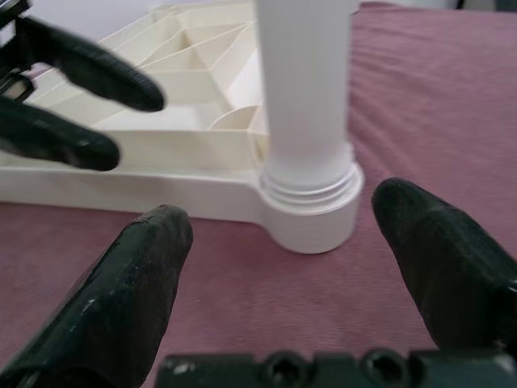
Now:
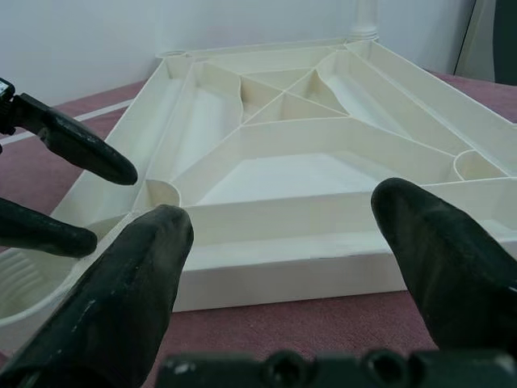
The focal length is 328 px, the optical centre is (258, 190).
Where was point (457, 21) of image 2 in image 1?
out of view
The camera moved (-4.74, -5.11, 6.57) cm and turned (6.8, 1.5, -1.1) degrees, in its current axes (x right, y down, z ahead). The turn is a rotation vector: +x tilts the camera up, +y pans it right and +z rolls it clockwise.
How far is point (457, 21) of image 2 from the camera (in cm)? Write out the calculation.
Same point in image 1: out of view, so can't triangulate
Depth ≈ 81.9 cm
